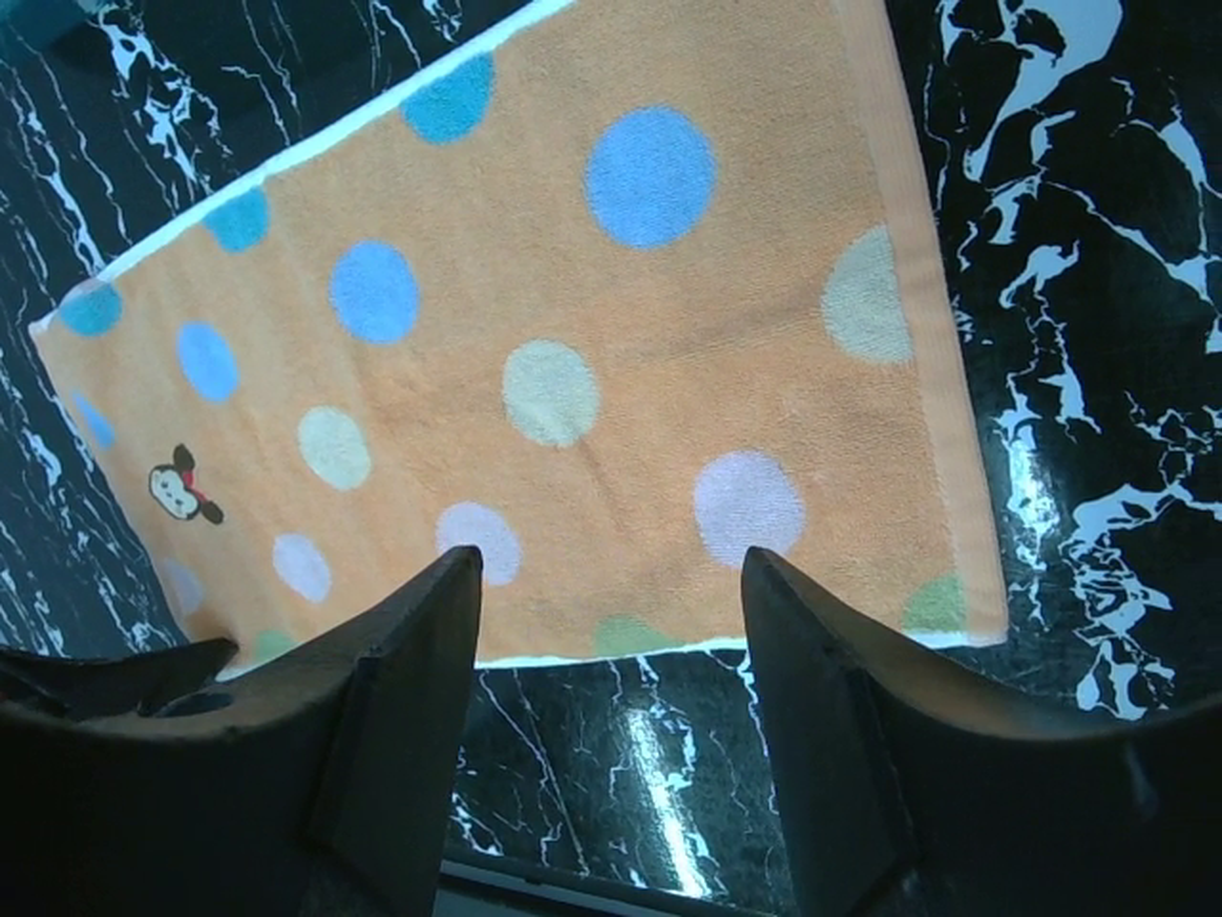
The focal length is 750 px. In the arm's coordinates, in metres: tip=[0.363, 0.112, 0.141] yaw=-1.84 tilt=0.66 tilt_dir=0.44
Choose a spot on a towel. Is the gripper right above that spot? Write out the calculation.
Towel: pixel (592, 310)
Going straight down, the gripper lands at: (786, 395)
Gap right in the image ≈ -0.073 m
Gap up in the image ≈ 0.023 m
Image right, in the arm's axes = (cos(yaw), sin(yaw)) = (cos(-1.84), sin(-1.84)) = (-0.266, -0.964)
Image up, in the arm's axes = (-sin(yaw), cos(yaw)) = (0.964, -0.266)
Move = gap right × image right + gap up × image up = -0.073 × (-0.266, -0.964) + 0.023 × (0.964, -0.266) = (0.042, 0.064) m
Target = tip + move = (0.363, 0.112) + (0.042, 0.064) = (0.405, 0.176) m
Distance to move = √(0.042² + 0.064²) = 0.077 m
Lined up (within 0.02 m)? 0.077 ≥ 0.02, so no
